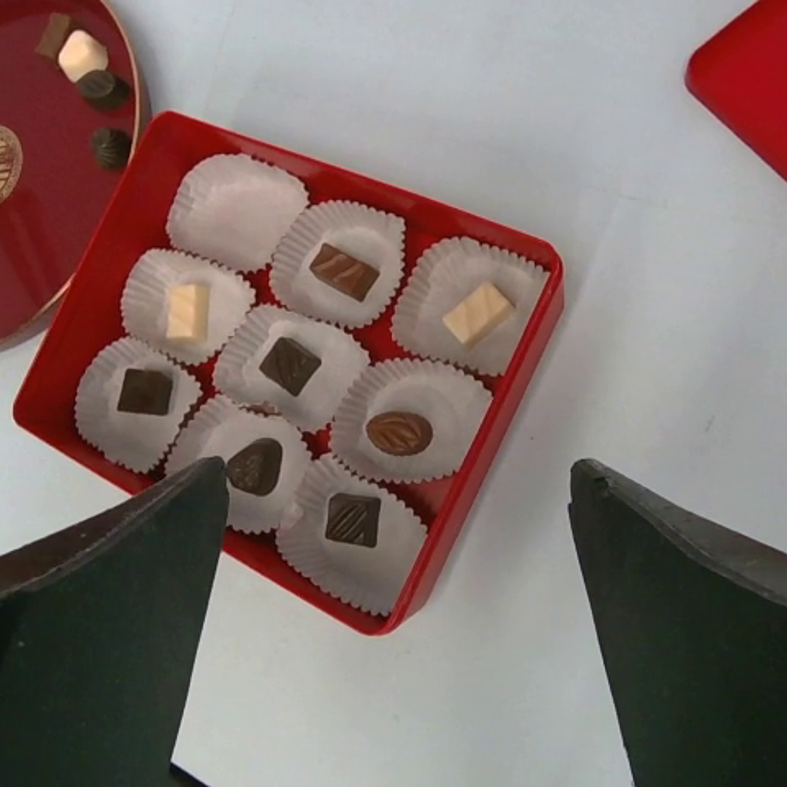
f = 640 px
* **the red box at [176, 140] offset left or right of the fingertips:** Left 130 millimeters.
* **the red plate at [23, 246] lateral displacement from the jaws:** Left 263 millimeters.
* **the red plate at [23, 246] along-axis offset from the gripper tips:** 281 millimeters.
* **the red box at [176, 140] depth value:** 372 millimeters.
